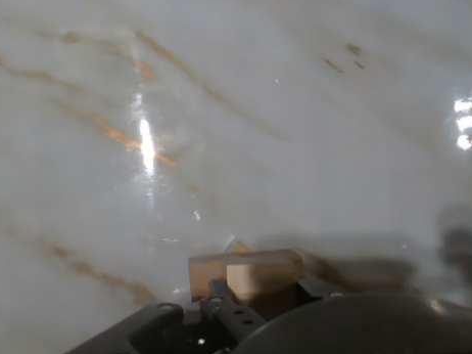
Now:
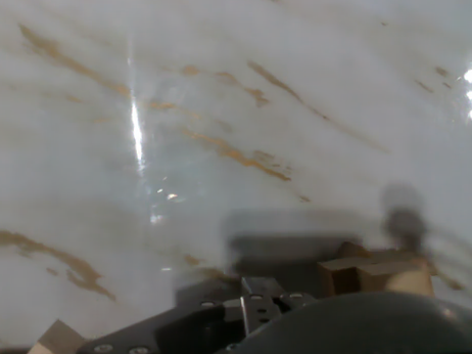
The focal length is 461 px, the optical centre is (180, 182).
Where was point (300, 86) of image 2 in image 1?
[193, 60]
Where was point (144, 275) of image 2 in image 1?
[5, 266]
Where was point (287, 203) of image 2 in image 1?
[172, 191]
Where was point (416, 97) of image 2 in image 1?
[323, 78]
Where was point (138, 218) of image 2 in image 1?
[2, 201]
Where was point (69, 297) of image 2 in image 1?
out of view
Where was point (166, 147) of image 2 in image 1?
[39, 123]
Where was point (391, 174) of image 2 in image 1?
[291, 164]
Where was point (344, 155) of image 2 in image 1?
[239, 139]
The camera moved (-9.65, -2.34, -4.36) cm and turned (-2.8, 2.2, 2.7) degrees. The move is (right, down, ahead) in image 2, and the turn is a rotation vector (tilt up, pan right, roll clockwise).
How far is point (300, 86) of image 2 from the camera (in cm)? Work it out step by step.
Same point in image 1: (193, 60)
Lens distortion: small
With the camera's turn undone = (193, 60) rotated by (2.8, -2.2, -2.7) degrees = (169, 36)
Disparity in x = 169 − 300 = -131 px
Pixels from centre = 169 − 180 = -11 px
Depth = (focal length × move right − pixels from centre × move ahead) / disparity = (461 × (-9.65) − (-11) × (-4.36)) / (-131) = (-4448.65 − 47.96) / (-131) = -4496.61 / (-131) = 34.3 cm
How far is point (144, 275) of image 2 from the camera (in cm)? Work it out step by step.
Same point in image 1: (5, 266)
Lens distortion: small
With the camera's turn undone = (5, 266) rotated by (2.8, -2.2, -2.7) degrees = (-10, 253)
Disparity in x = -10 − 144 = -154 px
Pixels from centre = -10 − 180 = -190 px
Depth = (focal length × move right − pixels from centre × move ahead) / disparity = (461 × (-9.65) − (-190) × (-4.36)) / (-154) = (-4448.65 − 828.4) / (-154) = -5277.05 / (-154) = 34.3 cm
